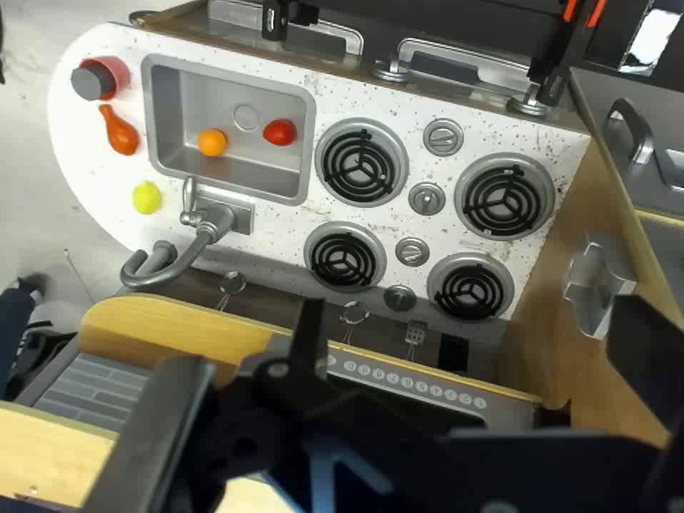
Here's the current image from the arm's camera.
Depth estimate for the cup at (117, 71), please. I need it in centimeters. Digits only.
74.6
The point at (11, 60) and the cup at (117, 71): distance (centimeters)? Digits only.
108.7
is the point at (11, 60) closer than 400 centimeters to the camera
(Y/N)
Y
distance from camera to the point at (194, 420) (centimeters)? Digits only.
9.8
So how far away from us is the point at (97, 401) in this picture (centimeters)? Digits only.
61.6
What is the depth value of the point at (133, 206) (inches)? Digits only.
34.7
